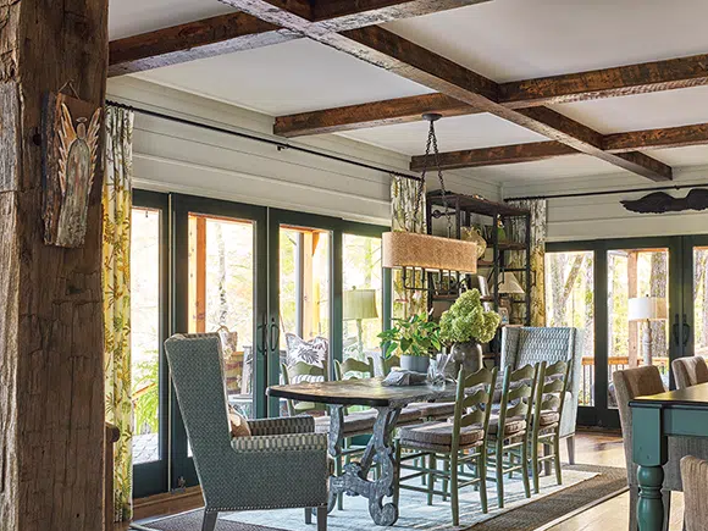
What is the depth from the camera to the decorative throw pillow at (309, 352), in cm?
683.2
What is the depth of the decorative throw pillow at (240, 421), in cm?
437.1
